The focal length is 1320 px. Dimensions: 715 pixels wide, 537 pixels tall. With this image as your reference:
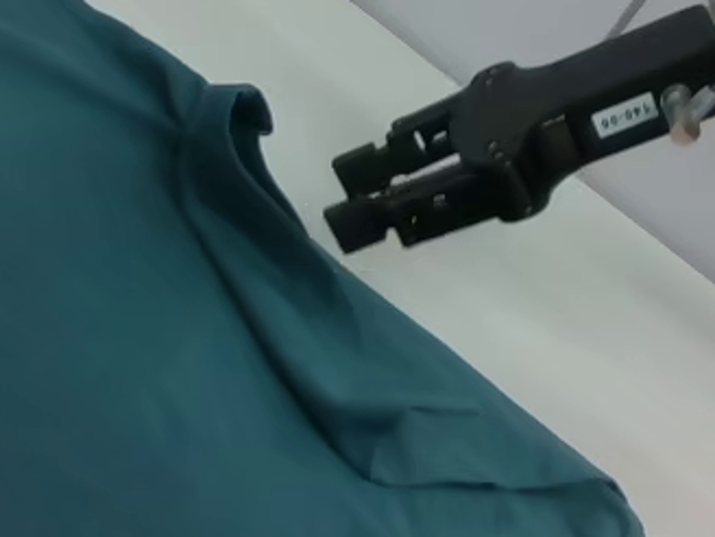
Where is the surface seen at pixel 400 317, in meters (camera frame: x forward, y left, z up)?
(0.534, -0.017, -0.020)

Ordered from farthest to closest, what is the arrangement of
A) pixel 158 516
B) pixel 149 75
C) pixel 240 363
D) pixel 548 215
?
pixel 548 215
pixel 149 75
pixel 240 363
pixel 158 516

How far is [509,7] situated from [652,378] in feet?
0.979

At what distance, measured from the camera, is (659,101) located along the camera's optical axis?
1.621ft

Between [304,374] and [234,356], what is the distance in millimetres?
27

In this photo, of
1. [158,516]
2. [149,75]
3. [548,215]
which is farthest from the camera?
[548,215]

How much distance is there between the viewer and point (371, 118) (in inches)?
28.93

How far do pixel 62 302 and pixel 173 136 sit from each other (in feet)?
0.504

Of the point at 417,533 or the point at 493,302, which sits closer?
the point at 417,533

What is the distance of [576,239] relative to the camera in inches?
30.03

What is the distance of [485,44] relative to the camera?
2.854ft

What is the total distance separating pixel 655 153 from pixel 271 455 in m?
0.487

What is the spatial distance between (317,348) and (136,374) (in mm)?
91

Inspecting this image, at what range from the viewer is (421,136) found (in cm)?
54.9

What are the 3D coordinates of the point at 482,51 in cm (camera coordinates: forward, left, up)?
(87.2, -8.2, 14.2)

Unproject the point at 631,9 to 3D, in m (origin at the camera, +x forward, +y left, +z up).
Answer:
(0.817, -0.165, 0.157)

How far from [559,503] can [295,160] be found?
214 millimetres

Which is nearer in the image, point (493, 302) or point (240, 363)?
point (240, 363)

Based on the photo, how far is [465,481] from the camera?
1.539 ft

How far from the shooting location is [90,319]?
0.423 metres

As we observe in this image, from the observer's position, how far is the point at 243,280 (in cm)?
49.5

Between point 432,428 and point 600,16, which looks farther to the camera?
point 600,16

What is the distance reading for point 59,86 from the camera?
54.1cm
